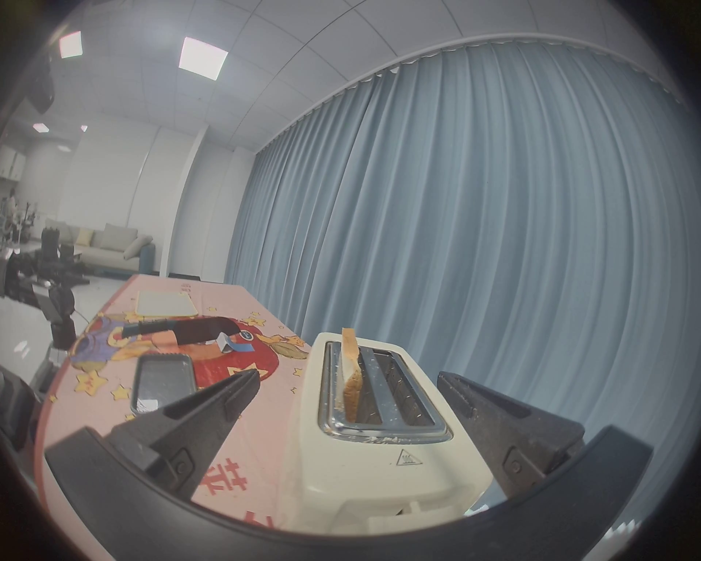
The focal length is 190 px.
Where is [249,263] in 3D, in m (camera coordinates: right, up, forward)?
(-1.373, 0.226, 2.398)

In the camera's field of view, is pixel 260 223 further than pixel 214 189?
No

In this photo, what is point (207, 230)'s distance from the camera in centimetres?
310.6

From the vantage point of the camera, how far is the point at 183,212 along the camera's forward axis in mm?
2705

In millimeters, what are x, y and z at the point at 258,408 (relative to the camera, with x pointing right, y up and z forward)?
(-151, -212, 255)

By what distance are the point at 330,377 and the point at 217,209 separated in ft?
13.715

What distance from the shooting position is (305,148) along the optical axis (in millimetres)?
1784

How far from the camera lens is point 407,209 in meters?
0.922

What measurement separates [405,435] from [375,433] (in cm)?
2.1

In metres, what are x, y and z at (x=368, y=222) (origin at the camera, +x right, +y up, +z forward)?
(0.107, 0.341, 1.096)

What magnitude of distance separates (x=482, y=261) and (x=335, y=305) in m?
0.824

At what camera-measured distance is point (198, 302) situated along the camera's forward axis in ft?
1.913

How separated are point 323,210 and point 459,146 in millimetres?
988

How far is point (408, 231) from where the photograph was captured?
0.901 metres

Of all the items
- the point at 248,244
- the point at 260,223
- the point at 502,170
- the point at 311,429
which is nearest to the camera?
the point at 311,429

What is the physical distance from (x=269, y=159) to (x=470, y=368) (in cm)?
347.4

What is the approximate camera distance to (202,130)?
218.2 cm

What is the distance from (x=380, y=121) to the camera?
45.01 inches

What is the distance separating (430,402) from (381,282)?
2.798 ft

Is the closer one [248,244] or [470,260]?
[470,260]

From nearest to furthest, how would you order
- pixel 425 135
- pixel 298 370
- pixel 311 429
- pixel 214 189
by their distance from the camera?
pixel 311 429 < pixel 298 370 < pixel 425 135 < pixel 214 189

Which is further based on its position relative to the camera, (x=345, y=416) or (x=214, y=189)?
(x=214, y=189)

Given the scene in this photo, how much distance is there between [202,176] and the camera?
2796mm
